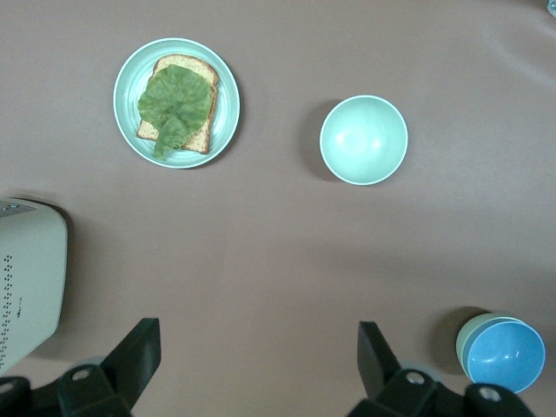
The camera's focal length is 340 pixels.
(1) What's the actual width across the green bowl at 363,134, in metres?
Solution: Roughly 0.14 m.
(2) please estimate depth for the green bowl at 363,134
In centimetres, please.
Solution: It's 56 cm away.
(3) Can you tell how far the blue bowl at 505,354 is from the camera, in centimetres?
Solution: Maybe 60 cm.
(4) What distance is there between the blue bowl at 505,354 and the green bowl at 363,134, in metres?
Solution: Best guess: 0.47 m.
